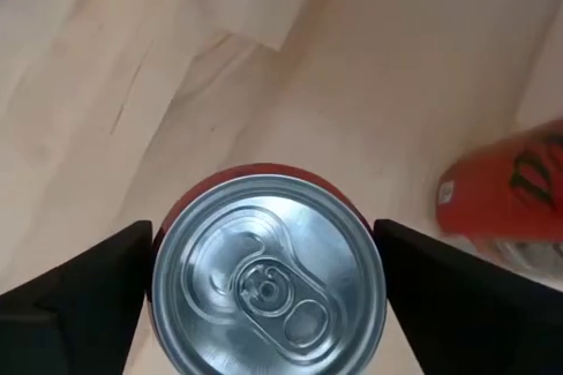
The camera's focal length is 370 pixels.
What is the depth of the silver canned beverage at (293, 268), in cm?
8.8
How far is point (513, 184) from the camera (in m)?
0.137
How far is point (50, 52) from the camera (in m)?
0.242
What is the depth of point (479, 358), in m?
0.066
